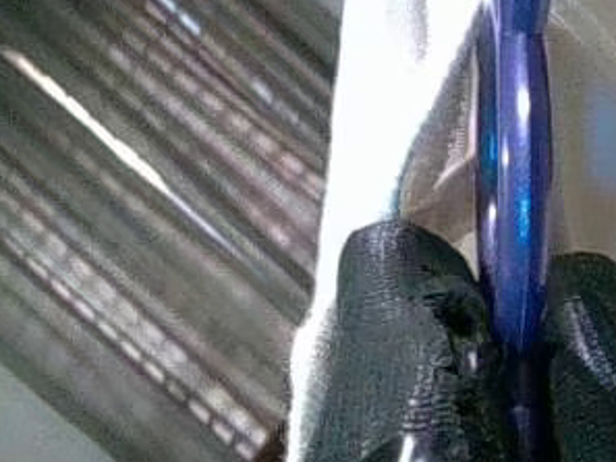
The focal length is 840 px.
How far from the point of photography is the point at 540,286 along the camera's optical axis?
7.9 centimetres

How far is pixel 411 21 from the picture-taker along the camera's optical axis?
0.143m

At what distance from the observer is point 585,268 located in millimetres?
81

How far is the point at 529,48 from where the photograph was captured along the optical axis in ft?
0.296

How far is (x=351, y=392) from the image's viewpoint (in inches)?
2.62

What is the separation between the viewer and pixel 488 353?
0.067 metres

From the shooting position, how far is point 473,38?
106 millimetres

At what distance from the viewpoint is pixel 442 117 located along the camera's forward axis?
0.351ft

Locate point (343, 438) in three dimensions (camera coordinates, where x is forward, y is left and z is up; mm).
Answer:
(64, -3, -15)

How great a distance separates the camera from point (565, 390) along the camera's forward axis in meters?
0.068

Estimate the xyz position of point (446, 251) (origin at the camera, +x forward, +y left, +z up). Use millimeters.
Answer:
(84, -14, -2)

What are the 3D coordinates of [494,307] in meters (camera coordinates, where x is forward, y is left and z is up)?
(0.080, -0.018, -0.007)

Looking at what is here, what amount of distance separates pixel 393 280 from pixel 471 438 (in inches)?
0.81
